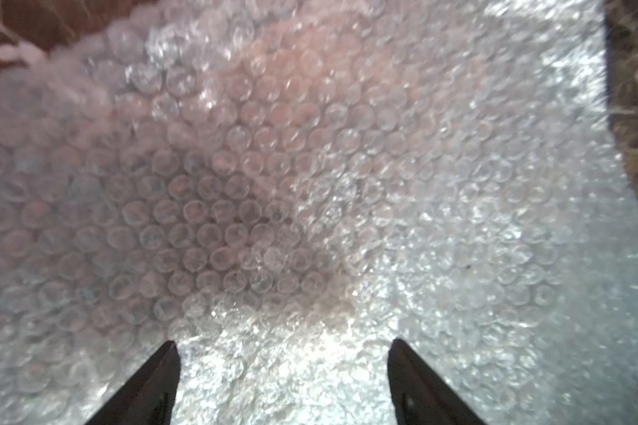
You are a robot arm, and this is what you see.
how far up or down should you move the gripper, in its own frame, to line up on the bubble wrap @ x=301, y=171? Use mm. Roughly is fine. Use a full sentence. In the end effector frame, the vertical misalignment between the approach axis and the bubble wrap is 45mm up.
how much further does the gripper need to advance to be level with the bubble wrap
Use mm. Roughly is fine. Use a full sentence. The bubble wrap lies ahead of the gripper tips, along the gripper axis, by 48mm.
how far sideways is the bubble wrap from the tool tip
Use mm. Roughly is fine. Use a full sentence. With respect to the gripper tips, the lateral displacement of the bubble wrap is 8mm to the right.
